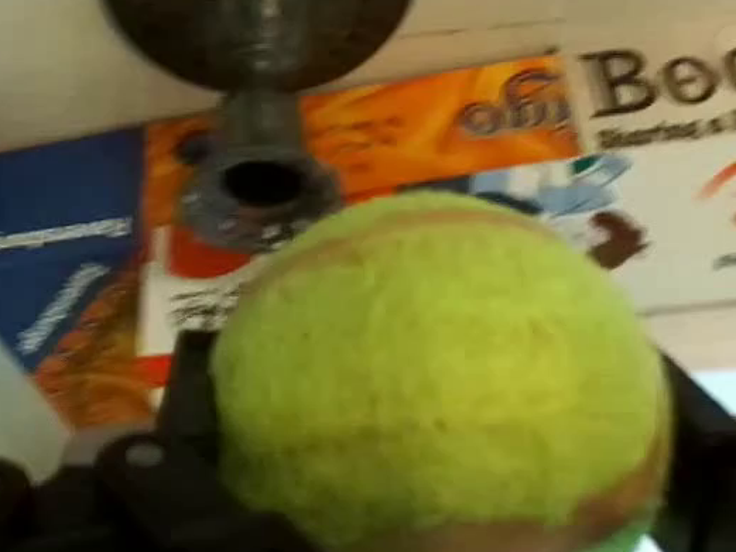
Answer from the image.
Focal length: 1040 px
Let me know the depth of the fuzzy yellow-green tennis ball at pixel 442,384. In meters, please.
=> 0.130 meters or so.
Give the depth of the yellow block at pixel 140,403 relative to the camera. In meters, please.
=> I can't tell, because I don't see any yellow block.
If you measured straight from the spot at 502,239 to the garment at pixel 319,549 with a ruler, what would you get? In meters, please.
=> This photo doesn't show any garment.
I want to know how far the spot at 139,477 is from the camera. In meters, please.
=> It's about 0.115 meters away.
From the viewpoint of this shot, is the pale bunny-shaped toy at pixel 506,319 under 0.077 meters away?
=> I can't answer that: there isn't a pale bunny-shaped toy in the photo.
